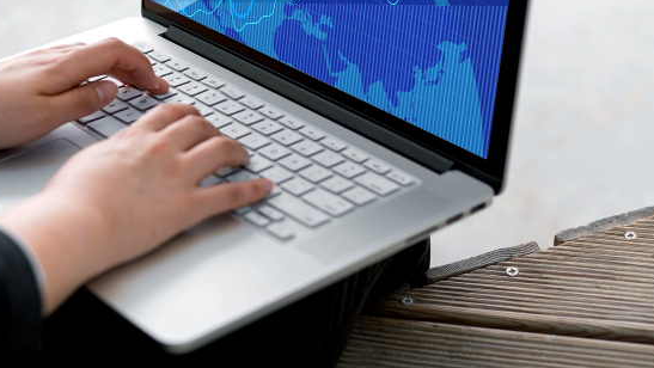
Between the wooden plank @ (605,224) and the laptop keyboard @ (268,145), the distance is twenty-four centimetres.
